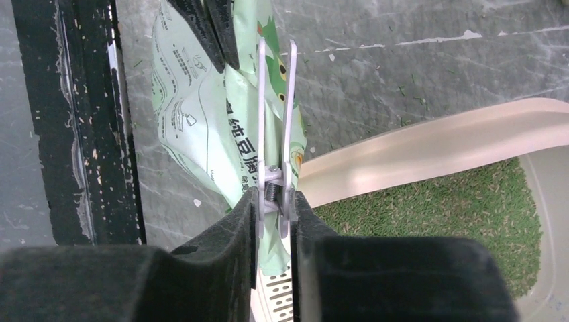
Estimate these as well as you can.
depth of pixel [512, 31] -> 338 mm
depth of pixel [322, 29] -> 344 mm
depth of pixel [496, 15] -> 337 mm
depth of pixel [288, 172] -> 142 mm
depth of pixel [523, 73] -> 342 mm
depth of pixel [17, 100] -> 359 mm
